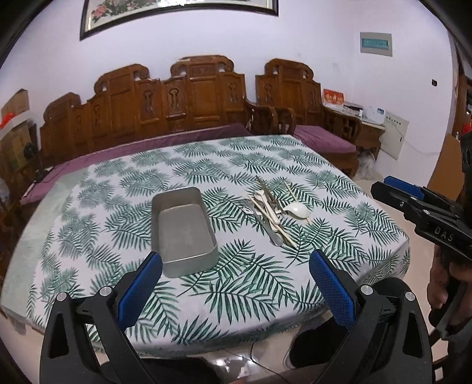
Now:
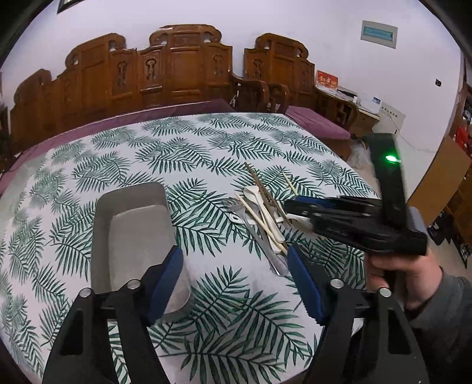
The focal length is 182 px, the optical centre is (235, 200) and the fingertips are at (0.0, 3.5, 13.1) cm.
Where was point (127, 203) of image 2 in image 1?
[174, 201]
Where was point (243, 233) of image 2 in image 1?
[252, 220]
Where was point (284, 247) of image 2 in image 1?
[280, 228]
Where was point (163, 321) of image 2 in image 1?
[196, 271]
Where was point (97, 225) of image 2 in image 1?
[153, 216]
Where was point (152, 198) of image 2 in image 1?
[191, 198]
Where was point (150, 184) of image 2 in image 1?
[190, 188]
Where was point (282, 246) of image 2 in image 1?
[278, 227]
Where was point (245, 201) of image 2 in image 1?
[254, 200]
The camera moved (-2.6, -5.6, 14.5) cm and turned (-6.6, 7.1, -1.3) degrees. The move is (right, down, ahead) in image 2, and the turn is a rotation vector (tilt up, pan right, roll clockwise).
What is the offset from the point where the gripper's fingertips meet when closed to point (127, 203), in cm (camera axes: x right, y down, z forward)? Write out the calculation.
Same point in image 1: (174, 201)
Lens distortion: large, but it has little effect on this depth
With the camera's turn undone = (174, 201) rotated by (6.6, -7.1, 1.3) degrees = (147, 178)
Shift in y = 178 - 203 = -25 px
Pixels from centre = 178 - 200 = -22 px
Depth = (focal length * move down - pixels from centre * move ahead) / shift = (182 * (-5.6) - (-22) * 14.5) / (-25) = (-1019.2 - (-319)) / (-25) = -700.2 / (-25) = 28.0 cm
Right of the camera ~ -19.2 cm
Down from the camera ~ 0.5 cm
Offset = (right, down, depth) - fingertips = (-19.2, 0.5, 28.0) - (0.0, 3.5, 13.1) = (-19.2, -3.0, 14.9) cm
Between the fingers? no
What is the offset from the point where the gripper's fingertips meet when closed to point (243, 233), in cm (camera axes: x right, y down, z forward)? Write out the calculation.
Same point in image 1: (252, 220)
Lens distortion: small
With the camera's turn undone = (252, 220) rotated by (6.6, -7.1, 1.3) degrees = (229, 199)
Shift in y = 199 - 233 = -34 px
Pixels from centre = 199 - 200 = -1 px
Depth = (focal length * move down - pixels from centre * move ahead) / shift = (182 * (-5.6) - (-1) * 14.5) / (-34) = (-1019.2 - (-14.5)) / (-34) = -1004.7 / (-34) = 29.6 cm
Right of the camera = (x - centre x) * depth / focal length = (243 - 235) * 29.6 / 182 = 1.3 cm
Down from the camera = (y - centre y) * depth / focal length = (233 - 200) * 29.6 / 182 = 5.4 cm
Offset = (right, down, depth) - fingertips = (1.3, 5.4, 29.6) - (0.0, 3.5, 13.1) = (1.3, 1.9, 16.5) cm
Between the fingers? no
